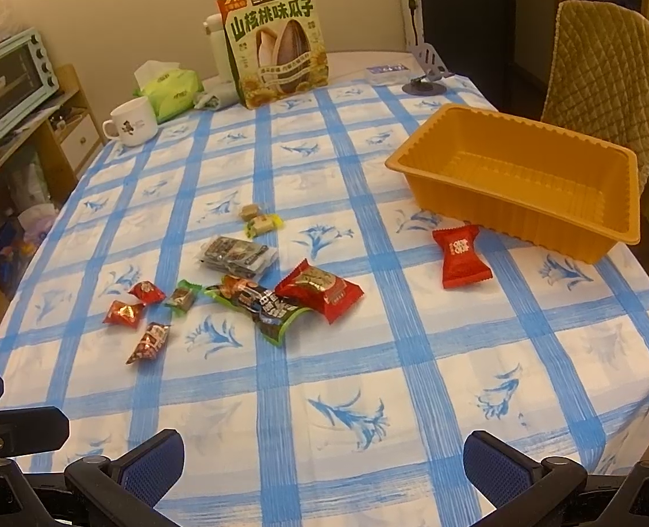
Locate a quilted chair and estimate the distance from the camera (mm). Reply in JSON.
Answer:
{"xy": [618, 66], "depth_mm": 726}

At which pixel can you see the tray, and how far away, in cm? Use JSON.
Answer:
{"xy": [526, 185], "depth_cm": 50.5}

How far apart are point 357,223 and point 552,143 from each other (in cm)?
28.8

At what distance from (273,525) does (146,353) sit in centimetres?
19.9

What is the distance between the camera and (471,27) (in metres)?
1.071

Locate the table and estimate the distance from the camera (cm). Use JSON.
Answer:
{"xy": [440, 370], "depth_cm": 32.8}

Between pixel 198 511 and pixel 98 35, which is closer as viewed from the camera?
pixel 198 511

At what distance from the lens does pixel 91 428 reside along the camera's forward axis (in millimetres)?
328

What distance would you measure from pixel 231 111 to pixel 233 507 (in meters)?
0.754

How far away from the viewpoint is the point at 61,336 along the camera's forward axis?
1.392 ft

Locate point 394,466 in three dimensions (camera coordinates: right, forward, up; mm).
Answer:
(50, 274, -140)

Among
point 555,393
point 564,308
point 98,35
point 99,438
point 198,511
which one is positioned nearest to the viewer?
point 198,511

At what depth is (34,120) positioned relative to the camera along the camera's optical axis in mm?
1117

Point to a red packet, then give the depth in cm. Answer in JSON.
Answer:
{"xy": [463, 256], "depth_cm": 38.9}

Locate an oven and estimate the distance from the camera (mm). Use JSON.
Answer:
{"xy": [8, 83], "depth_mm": 1068}

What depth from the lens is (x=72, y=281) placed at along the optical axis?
496mm

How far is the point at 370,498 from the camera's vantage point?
0.852 ft

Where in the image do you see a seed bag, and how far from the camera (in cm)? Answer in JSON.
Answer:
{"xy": [275, 43], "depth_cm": 75.3}

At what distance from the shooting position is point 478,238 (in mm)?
440

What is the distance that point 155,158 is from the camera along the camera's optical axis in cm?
72.4

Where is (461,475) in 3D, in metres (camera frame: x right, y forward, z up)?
(0.096, 0.261, -0.144)

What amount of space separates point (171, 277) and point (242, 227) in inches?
4.09

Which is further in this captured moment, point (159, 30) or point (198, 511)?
point (159, 30)
